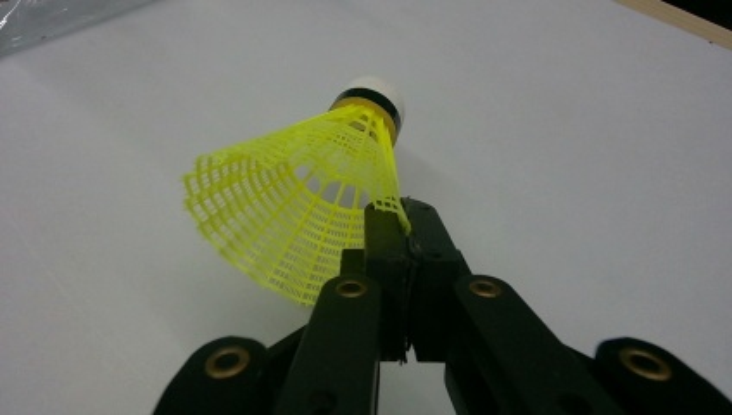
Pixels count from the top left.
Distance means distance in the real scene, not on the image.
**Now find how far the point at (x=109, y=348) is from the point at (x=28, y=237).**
6.0 cm

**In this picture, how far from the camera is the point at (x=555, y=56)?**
24.2 cm

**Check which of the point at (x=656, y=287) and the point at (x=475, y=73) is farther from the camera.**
the point at (x=475, y=73)

